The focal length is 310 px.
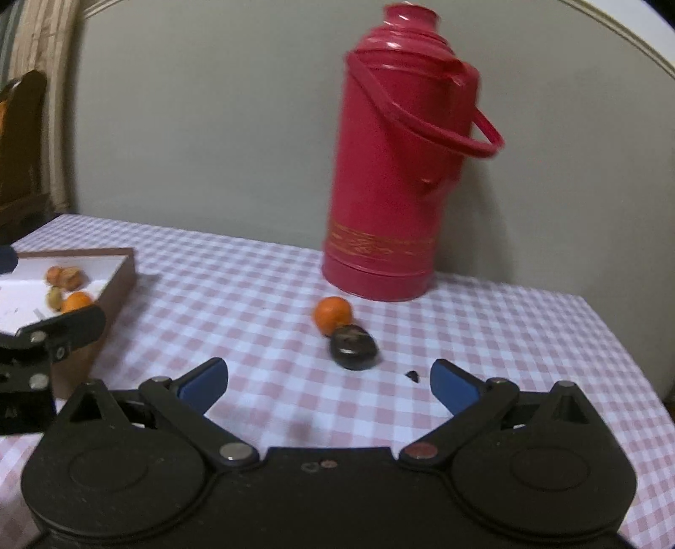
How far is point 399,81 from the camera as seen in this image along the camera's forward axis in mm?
265

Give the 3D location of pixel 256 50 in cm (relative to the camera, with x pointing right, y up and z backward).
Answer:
(-12.1, 38.6, -40.0)

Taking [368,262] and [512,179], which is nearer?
[368,262]

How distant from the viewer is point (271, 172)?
490mm

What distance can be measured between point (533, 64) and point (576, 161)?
0.569ft

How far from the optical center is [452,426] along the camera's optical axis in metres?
0.065

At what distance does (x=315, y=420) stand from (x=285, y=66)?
490 millimetres

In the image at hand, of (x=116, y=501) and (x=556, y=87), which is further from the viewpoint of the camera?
(x=556, y=87)

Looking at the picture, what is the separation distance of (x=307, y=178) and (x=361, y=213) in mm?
179

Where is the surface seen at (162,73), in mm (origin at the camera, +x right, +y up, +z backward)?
(-321, 407, -435)

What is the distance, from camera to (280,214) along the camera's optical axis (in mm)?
520

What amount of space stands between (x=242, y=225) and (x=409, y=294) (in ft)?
1.059

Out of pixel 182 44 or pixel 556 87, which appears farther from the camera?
pixel 182 44

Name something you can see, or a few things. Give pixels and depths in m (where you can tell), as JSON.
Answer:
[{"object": "dark wooden chair", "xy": [20, 139]}, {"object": "orange mandarin", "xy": [333, 314], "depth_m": 0.289}, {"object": "tall red thermos", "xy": [392, 169], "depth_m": 0.309}, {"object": "pink-and-white checked cloth", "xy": [253, 304], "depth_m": 0.342}, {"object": "small dark crumb", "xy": [412, 375], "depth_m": 0.266}]

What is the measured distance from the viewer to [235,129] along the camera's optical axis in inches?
18.38

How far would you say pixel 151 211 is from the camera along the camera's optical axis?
0.568 meters

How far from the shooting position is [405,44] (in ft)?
0.824

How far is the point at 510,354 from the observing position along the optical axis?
0.980ft
